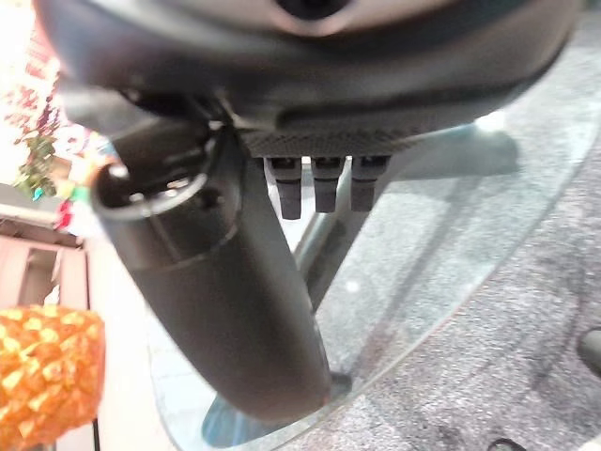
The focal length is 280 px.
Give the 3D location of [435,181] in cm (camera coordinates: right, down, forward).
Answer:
(13.3, -5.1, 27.5)

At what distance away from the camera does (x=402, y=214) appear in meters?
0.28

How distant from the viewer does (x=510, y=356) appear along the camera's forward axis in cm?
47.9

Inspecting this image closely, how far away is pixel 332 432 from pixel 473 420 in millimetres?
321

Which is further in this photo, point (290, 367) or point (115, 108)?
point (290, 367)

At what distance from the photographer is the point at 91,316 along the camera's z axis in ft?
0.67

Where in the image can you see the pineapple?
(41, 375)

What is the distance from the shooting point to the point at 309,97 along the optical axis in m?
0.05

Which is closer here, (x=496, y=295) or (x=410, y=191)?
(x=410, y=191)

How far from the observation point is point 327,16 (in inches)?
1.56

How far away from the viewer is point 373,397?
0.62 m

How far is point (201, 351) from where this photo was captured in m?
0.07

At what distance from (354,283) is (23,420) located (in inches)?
10.43

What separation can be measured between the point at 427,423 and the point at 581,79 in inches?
22.87

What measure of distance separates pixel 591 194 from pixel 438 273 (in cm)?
42.6

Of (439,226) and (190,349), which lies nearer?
(190,349)

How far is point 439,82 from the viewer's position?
47mm

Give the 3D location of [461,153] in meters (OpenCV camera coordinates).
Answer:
(0.149, -0.073, 0.257)
